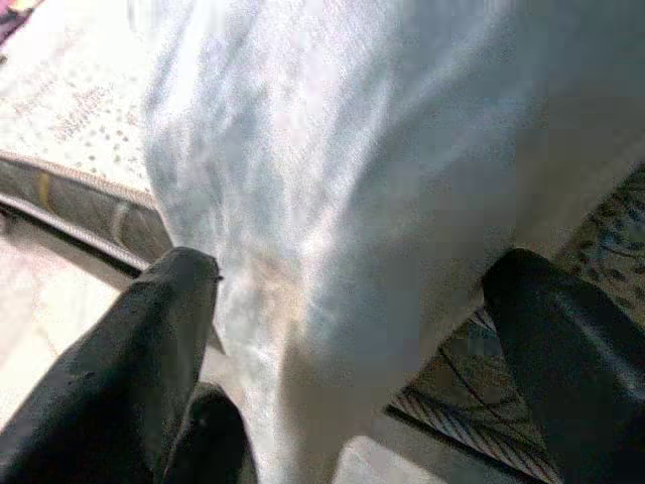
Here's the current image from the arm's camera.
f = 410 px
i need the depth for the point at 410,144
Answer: Approximately 7.0 cm.
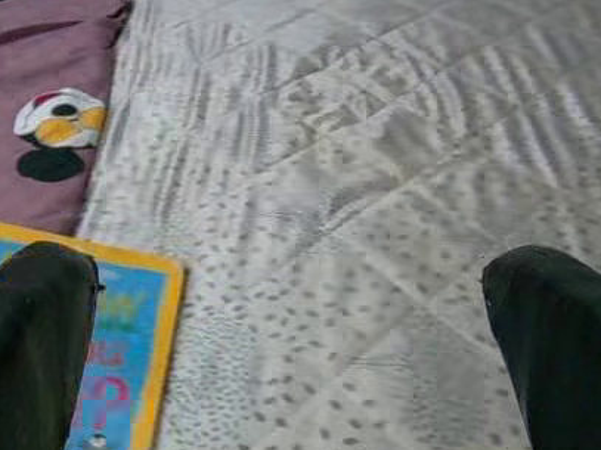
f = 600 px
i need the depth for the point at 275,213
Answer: Approximately 52.1 cm.
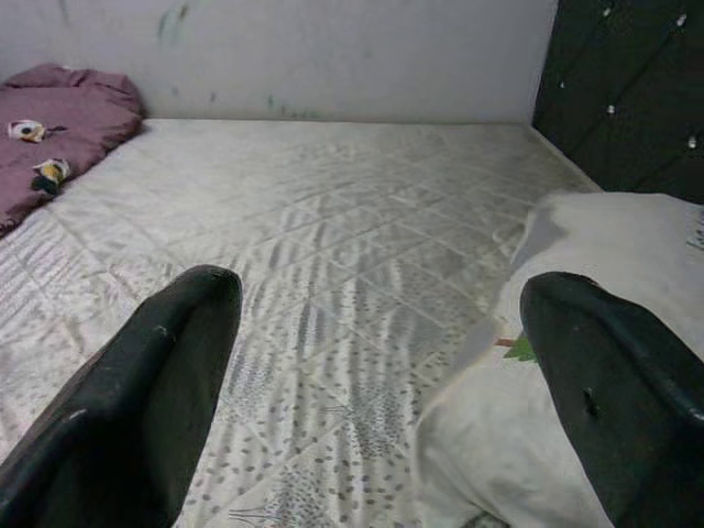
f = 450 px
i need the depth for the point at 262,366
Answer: Approximately 56.4 cm.
